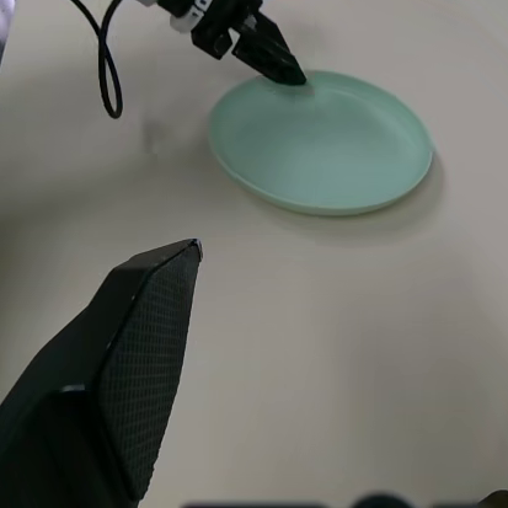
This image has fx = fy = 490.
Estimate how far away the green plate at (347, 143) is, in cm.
40.8
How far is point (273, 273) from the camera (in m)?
0.319
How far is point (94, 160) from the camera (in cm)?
36.9
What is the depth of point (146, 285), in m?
0.075
